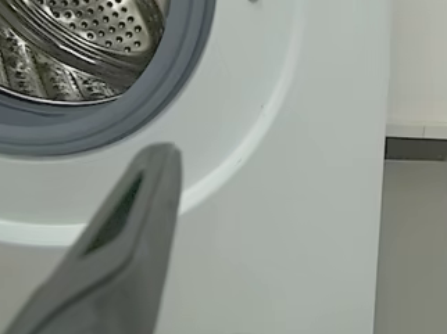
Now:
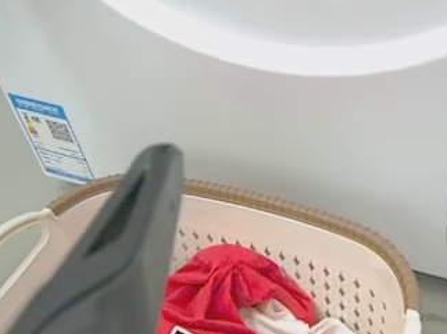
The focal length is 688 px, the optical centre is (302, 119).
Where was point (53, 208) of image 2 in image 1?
out of view
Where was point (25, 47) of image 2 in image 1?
out of view
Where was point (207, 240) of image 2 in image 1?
out of view
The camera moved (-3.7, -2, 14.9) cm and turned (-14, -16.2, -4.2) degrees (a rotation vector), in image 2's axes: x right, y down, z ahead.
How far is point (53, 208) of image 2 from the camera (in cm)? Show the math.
Same point in image 1: out of view, so can't triangulate
Depth ≈ 52.7 cm
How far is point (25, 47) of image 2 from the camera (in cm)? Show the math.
Same point in image 1: out of view, so can't triangulate
Depth ≈ 60.5 cm
